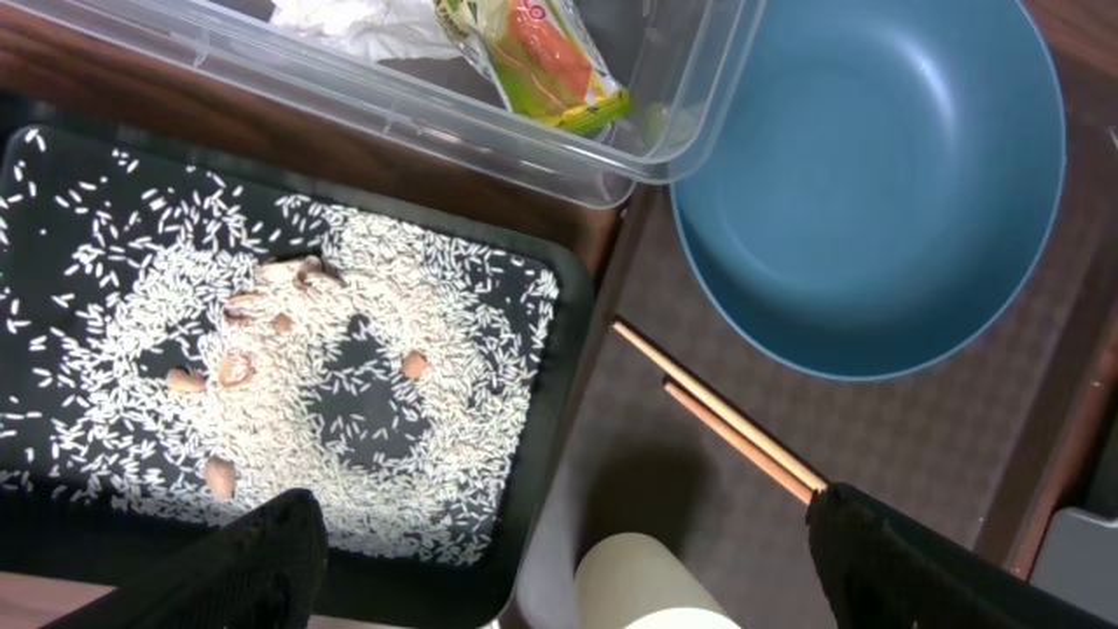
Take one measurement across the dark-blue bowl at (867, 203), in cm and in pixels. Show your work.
True size ≈ 18.8 cm
Opposite edges: (673, 189), (1059, 189)
Apparent size = 1059 - 673 = 386 px
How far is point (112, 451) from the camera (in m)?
0.26
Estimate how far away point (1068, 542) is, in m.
0.35
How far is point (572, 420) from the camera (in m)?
0.30
